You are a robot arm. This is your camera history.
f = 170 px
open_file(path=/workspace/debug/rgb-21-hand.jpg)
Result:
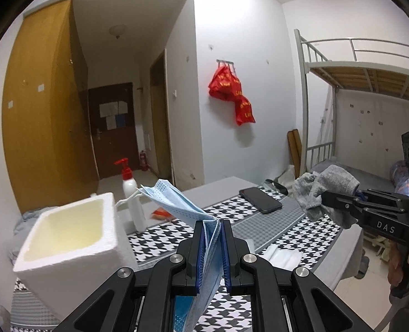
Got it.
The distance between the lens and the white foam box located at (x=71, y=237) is 23.8 cm.
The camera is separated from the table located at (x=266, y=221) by 43.0 cm.
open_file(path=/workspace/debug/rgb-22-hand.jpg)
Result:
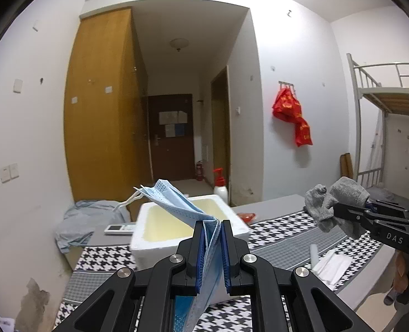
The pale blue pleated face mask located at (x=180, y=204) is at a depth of 13.4 cm.
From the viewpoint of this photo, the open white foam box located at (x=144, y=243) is 21.0 cm away.
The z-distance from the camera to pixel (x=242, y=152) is 198.4 cm.
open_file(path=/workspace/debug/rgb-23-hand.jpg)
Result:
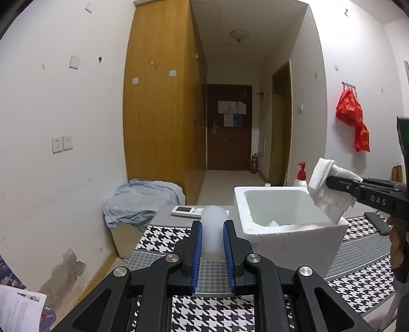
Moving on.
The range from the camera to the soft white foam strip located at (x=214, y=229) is 11.6 cm.
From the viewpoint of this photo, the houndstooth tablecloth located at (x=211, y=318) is 19.7 cm away.
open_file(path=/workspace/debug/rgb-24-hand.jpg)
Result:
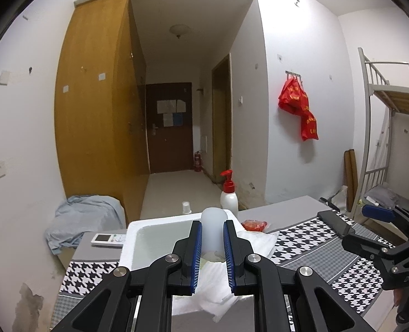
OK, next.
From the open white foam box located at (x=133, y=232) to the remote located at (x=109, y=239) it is 27.3 cm.
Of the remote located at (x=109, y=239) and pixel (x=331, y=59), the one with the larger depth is pixel (x=331, y=59).
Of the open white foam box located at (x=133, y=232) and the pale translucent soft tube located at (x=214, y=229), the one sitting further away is the open white foam box.
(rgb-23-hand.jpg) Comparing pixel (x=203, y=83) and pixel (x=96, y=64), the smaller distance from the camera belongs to pixel (x=96, y=64).
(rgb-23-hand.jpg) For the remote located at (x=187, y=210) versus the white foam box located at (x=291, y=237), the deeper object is the remote.
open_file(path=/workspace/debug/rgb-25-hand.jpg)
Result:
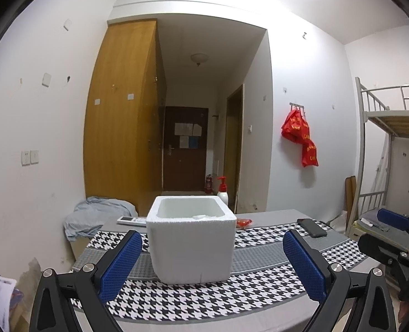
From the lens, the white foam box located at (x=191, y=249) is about 30.2 cm away.
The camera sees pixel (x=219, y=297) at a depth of 27.4 cm.
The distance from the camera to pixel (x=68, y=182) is 111.3 cm.
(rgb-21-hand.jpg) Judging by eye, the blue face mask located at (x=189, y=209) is 12.3 cm from the camera.
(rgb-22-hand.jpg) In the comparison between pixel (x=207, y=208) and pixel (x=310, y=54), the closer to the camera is pixel (x=207, y=208).
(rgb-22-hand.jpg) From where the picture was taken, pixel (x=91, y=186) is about 131.0 cm away.
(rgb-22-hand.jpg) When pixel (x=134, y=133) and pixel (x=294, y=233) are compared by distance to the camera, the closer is pixel (x=294, y=233).
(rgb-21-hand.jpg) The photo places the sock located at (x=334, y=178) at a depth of 16.3 cm.
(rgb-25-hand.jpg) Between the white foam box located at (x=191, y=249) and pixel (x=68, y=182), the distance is 140.0 cm.
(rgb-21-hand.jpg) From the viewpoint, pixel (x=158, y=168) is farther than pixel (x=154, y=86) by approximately 45.5 cm.
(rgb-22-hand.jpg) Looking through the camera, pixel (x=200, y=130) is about 401.7 cm away.
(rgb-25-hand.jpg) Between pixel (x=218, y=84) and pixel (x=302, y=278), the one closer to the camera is pixel (x=302, y=278).
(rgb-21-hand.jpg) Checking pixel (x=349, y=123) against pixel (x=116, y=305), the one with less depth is pixel (x=116, y=305).
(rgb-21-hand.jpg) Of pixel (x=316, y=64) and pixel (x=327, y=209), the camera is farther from pixel (x=316, y=64).
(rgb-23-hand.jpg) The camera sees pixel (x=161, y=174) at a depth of 154.3 cm.
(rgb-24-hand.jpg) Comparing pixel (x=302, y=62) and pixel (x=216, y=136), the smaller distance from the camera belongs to pixel (x=302, y=62).
